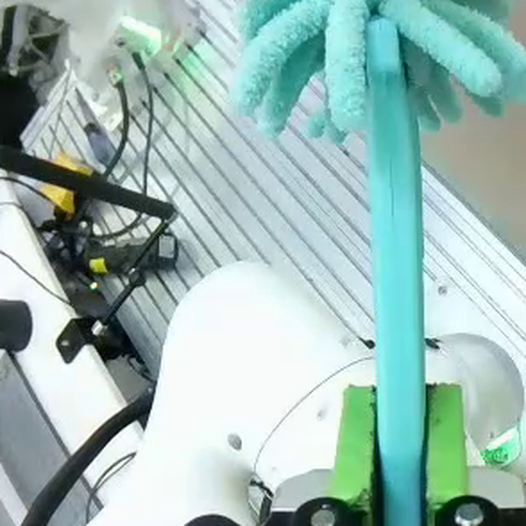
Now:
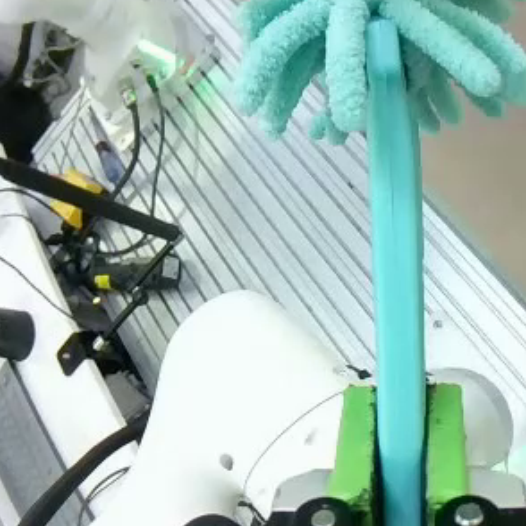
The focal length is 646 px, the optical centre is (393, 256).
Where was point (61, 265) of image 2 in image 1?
[56, 252]
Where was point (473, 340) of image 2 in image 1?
[479, 305]
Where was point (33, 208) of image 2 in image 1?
[24, 195]
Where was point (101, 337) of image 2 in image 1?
[99, 322]
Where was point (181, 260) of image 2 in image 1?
[177, 238]
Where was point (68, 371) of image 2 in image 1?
[68, 358]
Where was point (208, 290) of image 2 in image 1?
[205, 266]
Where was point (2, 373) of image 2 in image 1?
[2, 364]
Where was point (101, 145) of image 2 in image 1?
[89, 127]
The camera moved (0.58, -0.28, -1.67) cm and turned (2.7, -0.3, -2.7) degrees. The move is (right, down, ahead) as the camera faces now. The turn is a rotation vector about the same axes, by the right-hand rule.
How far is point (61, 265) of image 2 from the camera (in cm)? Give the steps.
In image 1: (56, 252)
Lens distortion: too large to triangulate
Depth ~ 100.4 cm
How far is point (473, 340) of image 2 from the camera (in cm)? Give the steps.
In image 1: (479, 305)
Lens distortion: small
Corrected for the turn = (479, 305) rotated by (-2.7, 0.3, 2.7) degrees = (480, 340)
Parallax in x = 480 - 473 = 7 px, too small to triangulate
Depth ~ 74.5 cm
